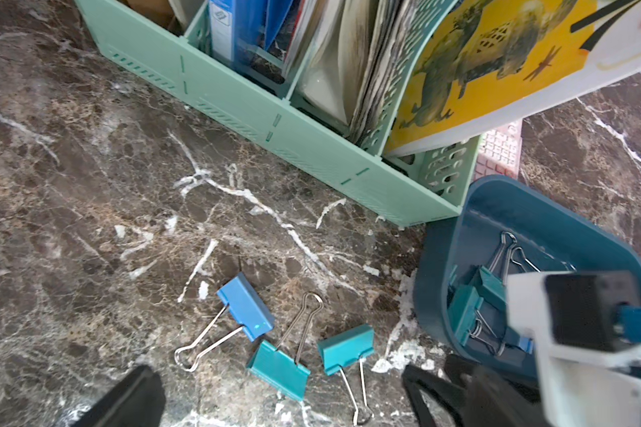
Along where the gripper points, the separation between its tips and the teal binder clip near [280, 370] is 12.9cm.
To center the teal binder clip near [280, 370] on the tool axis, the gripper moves 2.6cm left and 16.6cm down.
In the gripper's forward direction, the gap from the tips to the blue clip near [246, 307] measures 15.4cm.
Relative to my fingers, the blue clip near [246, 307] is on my left.
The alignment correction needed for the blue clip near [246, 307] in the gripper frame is 5.5cm left and 12.4cm down.
